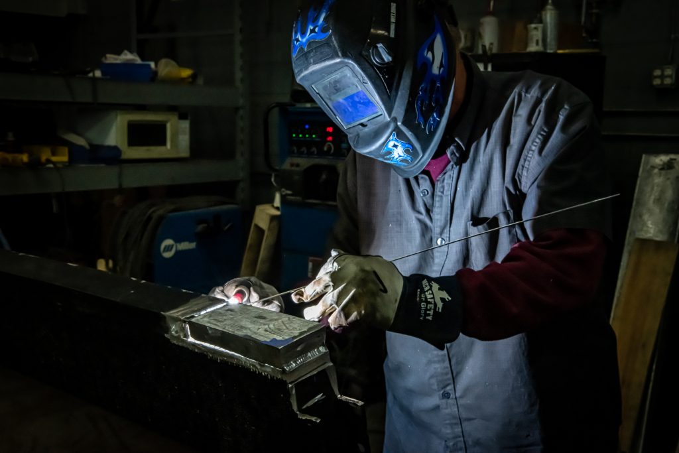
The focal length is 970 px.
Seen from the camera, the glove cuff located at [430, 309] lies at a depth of 1.698 meters.
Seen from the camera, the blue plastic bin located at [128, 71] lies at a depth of 4.118 meters.
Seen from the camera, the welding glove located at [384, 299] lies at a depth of 1.683 meters.
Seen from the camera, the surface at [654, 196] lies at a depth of 3.367 meters.
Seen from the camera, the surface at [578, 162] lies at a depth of 1.789 meters.
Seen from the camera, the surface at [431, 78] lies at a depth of 1.836 meters.
